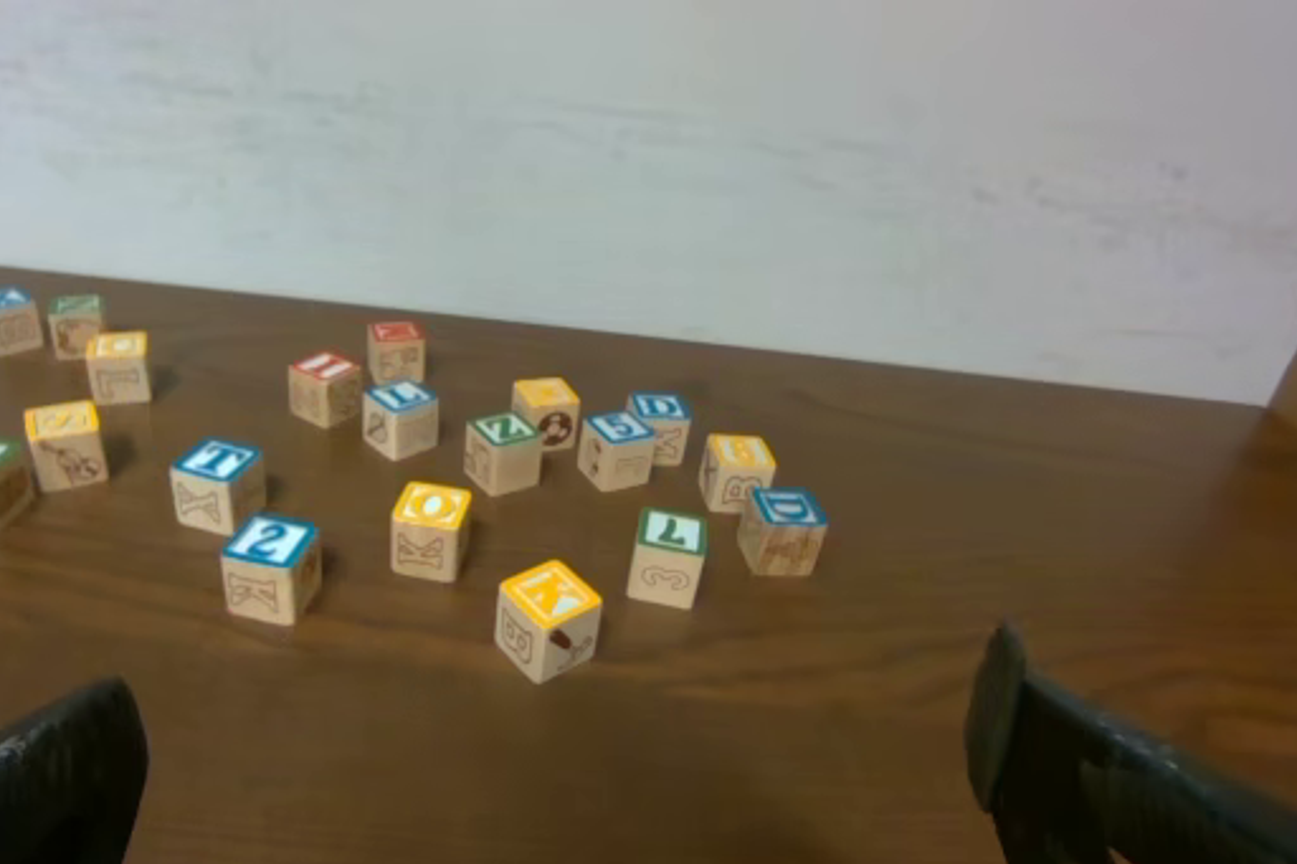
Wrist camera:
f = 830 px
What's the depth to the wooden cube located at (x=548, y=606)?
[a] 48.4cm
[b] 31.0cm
b
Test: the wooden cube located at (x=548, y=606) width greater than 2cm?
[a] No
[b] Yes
b
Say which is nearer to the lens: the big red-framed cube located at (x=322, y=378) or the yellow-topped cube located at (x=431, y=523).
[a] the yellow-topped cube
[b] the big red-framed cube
a
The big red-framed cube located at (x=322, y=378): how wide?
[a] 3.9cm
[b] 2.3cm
a
